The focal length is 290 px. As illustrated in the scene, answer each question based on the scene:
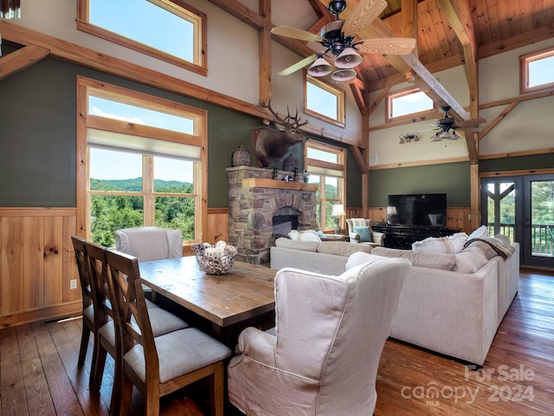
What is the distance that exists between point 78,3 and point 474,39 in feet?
24.9

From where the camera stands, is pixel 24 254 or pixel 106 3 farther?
pixel 106 3

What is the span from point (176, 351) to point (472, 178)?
7558mm

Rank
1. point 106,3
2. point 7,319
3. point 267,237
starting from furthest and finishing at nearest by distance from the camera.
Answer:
point 267,237
point 106,3
point 7,319

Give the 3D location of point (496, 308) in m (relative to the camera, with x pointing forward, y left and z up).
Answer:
(2.82, -2.12, -0.97)

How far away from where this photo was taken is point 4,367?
2.29 meters

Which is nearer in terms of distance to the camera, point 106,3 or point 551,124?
point 106,3

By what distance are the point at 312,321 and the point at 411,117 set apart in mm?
7905

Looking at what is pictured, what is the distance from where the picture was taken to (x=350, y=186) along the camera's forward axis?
324 inches

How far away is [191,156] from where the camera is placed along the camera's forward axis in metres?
4.65

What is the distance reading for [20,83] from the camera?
3133mm

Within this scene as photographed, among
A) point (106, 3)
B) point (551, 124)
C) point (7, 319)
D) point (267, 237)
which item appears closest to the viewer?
point (7, 319)

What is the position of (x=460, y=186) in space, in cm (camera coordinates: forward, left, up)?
(714, -448, 52)

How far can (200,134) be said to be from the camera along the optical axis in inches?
187

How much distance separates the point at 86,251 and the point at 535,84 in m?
8.52

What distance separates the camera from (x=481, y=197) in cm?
686

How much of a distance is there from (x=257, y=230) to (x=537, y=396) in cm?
371

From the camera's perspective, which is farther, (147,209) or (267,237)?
(267,237)

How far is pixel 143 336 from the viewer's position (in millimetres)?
1397

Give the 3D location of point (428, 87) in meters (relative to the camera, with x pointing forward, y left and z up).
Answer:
(4.74, -2.46, 1.95)

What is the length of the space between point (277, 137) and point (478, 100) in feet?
16.6

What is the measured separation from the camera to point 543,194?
20.0 feet

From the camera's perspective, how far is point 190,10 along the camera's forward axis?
4539mm
